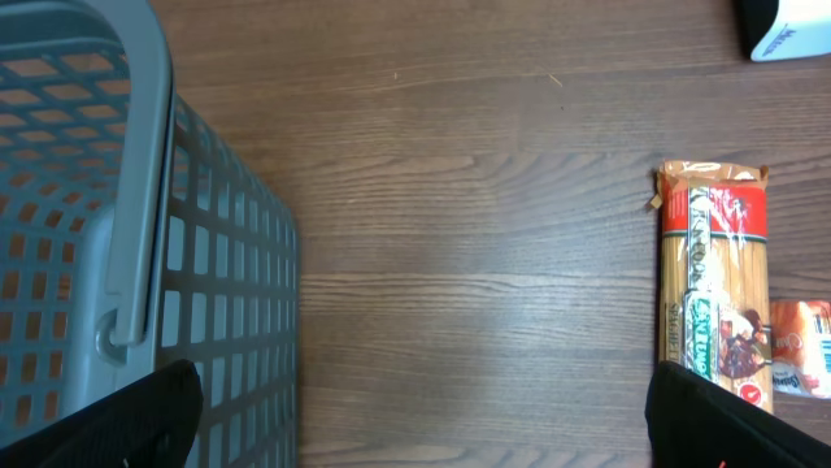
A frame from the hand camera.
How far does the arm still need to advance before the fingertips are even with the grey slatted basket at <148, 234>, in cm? 7.0
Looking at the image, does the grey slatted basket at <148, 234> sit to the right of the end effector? no
